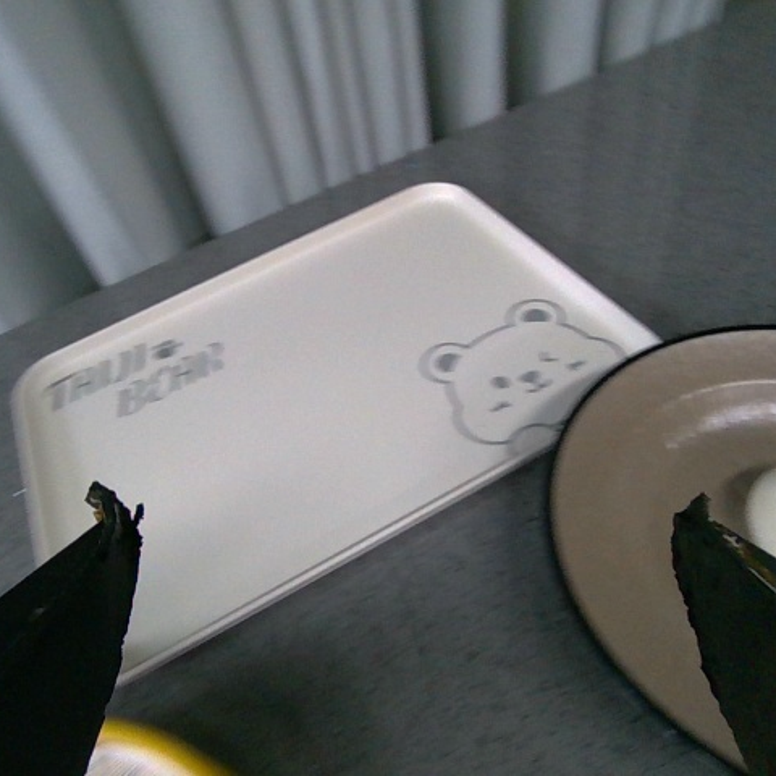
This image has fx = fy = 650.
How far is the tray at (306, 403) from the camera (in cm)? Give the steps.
True size: about 39.2 cm
Edges: (35, 548), (557, 260)
Size in pixels = sqrt((557 - 35)^2 + (548 - 260)^2) = 596 px
Depth = focal length * true size / size in pixels = 650 * 39.2 / 596 = 42.8 cm
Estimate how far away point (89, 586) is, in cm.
8.3
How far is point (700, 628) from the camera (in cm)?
9.1
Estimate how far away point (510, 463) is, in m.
0.36
